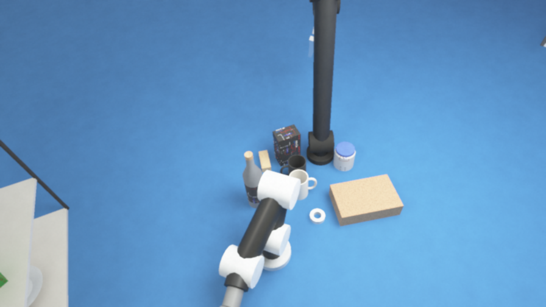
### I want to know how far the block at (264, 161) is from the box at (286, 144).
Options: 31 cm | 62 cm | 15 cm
15 cm

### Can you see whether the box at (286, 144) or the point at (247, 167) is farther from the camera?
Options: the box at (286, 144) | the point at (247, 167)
the box at (286, 144)

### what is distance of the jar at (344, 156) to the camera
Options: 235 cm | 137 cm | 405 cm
137 cm

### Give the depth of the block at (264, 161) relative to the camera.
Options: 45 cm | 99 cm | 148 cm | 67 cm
148 cm

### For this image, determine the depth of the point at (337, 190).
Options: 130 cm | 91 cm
130 cm

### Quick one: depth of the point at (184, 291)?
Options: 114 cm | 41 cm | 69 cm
114 cm

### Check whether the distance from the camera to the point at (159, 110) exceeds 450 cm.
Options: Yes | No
No

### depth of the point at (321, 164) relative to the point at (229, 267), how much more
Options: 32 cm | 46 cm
46 cm

